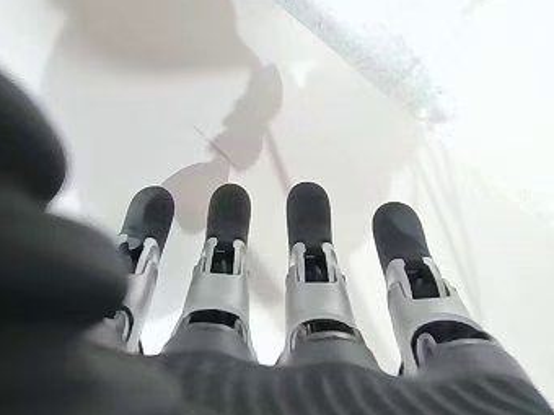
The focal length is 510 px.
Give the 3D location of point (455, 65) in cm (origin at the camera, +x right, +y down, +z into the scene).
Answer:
(18.8, -15.3, 55.8)

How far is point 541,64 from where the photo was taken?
0.55 metres

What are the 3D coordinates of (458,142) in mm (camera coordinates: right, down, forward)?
(206, -77, 606)

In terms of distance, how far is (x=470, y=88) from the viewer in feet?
1.87

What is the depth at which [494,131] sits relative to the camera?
59.4cm

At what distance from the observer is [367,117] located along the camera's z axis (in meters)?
0.47

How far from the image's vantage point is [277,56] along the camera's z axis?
0.41 m

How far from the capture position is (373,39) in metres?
0.55

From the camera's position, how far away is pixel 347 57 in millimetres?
559

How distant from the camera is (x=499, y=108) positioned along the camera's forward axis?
0.58 metres

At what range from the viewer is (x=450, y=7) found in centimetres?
52.7
